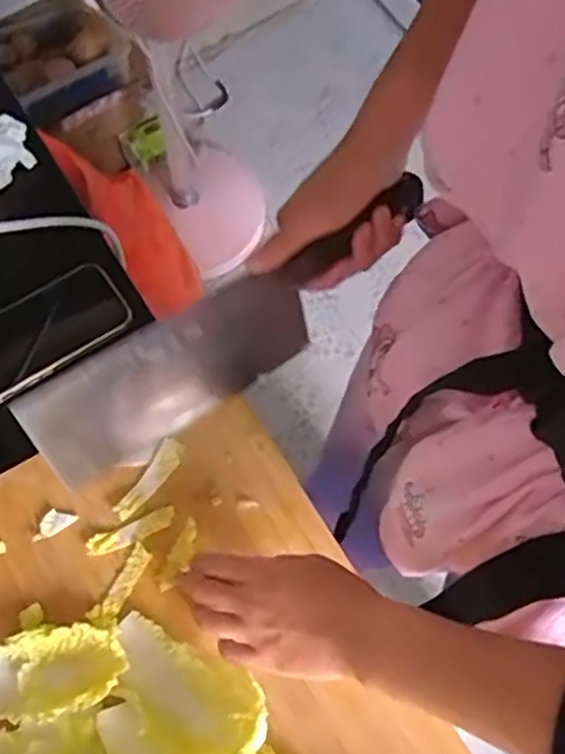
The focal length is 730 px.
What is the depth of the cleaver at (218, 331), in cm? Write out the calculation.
Endpoints: (25, 430), (422, 201)
True size ~ 31.6 cm
Size in the image = sqrt((422 - 25)**2 + (430 - 201)**2) = 458 px
Depth = focal length * true size / size in the image = 730 * 31.6 / 458 = 50.4 cm
